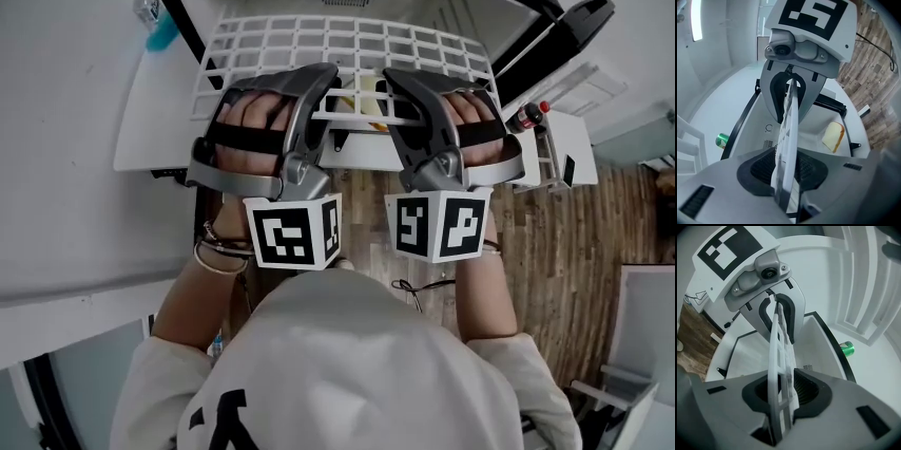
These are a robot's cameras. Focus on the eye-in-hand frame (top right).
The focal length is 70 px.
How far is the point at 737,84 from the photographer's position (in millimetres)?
1105

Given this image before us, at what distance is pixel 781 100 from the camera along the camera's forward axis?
0.118 m

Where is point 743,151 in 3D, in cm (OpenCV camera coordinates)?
(-14.9, 13.7, 16.9)

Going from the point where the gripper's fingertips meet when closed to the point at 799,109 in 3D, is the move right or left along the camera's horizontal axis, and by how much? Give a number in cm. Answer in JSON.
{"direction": "right", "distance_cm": 2.6}

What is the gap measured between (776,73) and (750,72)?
2.096 metres

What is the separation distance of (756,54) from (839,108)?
2.940 metres

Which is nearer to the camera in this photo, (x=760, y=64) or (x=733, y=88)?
(x=733, y=88)

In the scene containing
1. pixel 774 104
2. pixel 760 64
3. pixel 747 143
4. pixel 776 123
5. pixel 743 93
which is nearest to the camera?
pixel 774 104

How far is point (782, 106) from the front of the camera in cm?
12.0

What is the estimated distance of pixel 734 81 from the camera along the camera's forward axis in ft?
3.754

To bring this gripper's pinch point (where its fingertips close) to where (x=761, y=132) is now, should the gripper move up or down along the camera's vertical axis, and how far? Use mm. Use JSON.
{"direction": "down", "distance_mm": 72}

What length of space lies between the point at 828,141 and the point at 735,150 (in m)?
0.408

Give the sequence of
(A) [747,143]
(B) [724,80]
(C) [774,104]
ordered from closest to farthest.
(C) [774,104]
(A) [747,143]
(B) [724,80]

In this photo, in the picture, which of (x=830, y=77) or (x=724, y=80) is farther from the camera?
(x=724, y=80)

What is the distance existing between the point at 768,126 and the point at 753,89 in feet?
3.277

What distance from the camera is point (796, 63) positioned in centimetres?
7.5

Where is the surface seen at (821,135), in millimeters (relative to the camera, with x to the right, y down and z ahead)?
(224, 154, 420)

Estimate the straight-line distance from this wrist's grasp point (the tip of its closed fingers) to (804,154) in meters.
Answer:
0.049

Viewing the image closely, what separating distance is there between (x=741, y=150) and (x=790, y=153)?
0.193 meters

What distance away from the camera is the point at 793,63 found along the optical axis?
0.248ft

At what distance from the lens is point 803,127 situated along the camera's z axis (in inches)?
16.87

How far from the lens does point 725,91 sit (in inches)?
36.59

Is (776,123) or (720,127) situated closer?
(776,123)

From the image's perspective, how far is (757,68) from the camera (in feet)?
5.653

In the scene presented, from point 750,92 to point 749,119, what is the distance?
1.053 metres

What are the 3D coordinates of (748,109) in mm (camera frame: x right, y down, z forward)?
(-139, -10, 202)

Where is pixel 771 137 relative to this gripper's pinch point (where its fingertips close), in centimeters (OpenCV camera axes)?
(-9.1, 9.8, 25.8)
